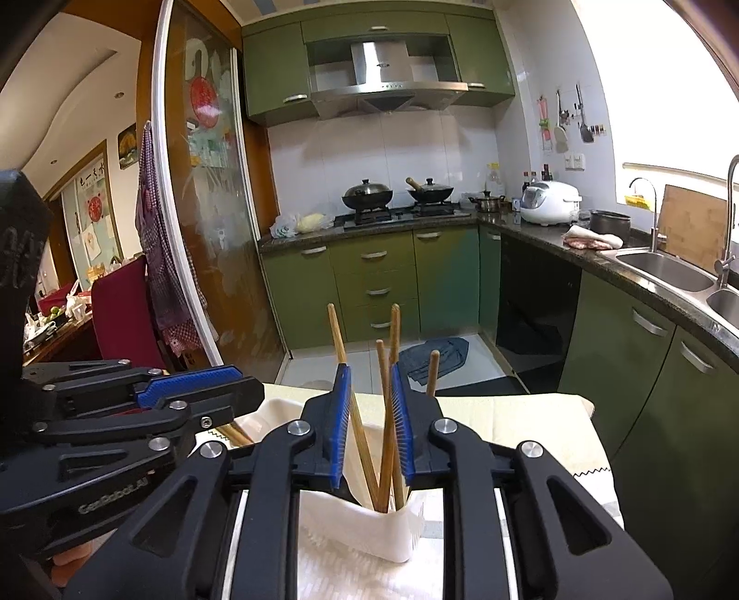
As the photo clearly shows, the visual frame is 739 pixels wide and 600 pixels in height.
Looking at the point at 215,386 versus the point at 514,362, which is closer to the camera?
the point at 215,386

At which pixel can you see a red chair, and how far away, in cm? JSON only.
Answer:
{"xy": [124, 314], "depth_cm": 78.7}

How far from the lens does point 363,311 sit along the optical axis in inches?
68.02

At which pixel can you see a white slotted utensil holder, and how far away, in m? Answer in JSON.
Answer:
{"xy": [369, 526], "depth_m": 0.138}

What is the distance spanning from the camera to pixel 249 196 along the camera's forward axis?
146.9 cm

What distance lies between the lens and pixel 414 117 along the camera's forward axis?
172.1cm

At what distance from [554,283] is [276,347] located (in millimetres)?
1537

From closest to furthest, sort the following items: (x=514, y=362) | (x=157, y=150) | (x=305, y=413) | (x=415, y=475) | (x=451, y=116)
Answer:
(x=415, y=475) → (x=305, y=413) → (x=157, y=150) → (x=514, y=362) → (x=451, y=116)

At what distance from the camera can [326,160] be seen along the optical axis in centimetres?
183.4

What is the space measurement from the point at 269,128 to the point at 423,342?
190.0cm

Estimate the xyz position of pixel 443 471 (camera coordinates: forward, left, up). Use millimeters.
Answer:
(65, -20, -45)

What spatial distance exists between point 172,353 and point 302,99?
157.6 cm

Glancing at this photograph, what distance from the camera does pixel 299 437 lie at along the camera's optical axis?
0.07m

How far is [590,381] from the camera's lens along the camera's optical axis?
69.0cm

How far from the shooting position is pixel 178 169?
0.81m

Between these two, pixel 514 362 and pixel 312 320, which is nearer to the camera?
pixel 514 362

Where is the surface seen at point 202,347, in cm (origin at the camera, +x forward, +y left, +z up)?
(114.1, 75.6, -19.6)

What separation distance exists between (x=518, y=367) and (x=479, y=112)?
184.6cm

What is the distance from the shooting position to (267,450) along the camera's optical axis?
2.68 inches
